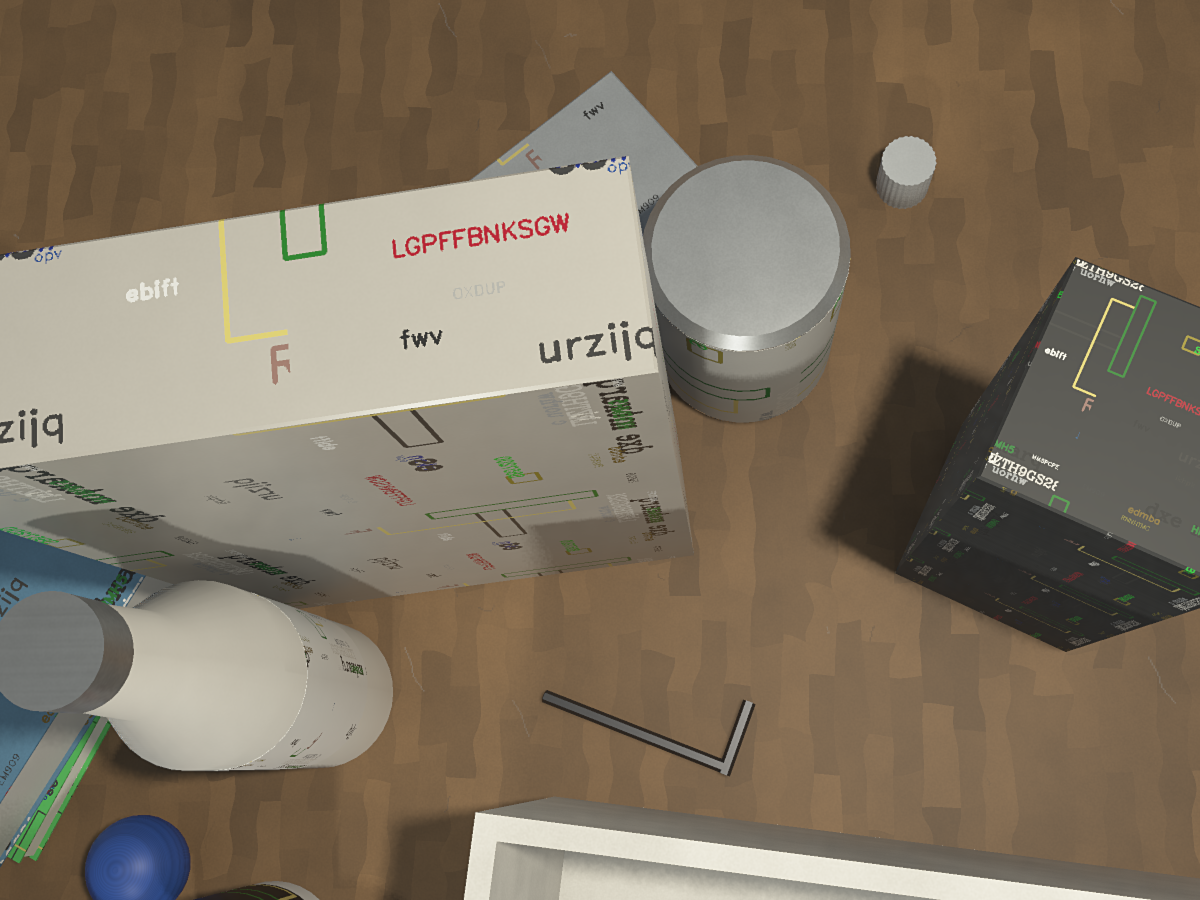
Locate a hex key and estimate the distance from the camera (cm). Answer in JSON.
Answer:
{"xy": [659, 739], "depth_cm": 53.5}

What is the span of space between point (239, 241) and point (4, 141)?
0.392 metres

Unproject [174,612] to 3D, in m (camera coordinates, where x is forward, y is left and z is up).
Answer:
(0.392, 0.126, -0.048)

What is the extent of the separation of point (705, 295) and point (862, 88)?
18.8 centimetres

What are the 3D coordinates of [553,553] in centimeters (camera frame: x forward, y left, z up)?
(50.7, 1.8, -4.0)

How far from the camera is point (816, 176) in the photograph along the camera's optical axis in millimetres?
588

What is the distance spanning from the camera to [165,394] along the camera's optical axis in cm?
30.2

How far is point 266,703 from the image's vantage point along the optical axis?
0.414 meters

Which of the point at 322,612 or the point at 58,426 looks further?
the point at 322,612

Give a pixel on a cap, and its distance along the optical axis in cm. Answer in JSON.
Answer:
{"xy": [905, 172], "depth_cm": 55.8}

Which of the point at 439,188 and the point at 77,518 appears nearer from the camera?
the point at 439,188

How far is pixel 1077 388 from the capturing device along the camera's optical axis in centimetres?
36.2

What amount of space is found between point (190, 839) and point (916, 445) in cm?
34.3

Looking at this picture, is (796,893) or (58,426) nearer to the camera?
(58,426)

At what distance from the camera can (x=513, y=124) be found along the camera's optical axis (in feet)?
1.995

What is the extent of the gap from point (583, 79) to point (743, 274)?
0.624 ft

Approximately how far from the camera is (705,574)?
0.553m

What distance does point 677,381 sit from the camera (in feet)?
1.785

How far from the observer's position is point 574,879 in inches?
20.76
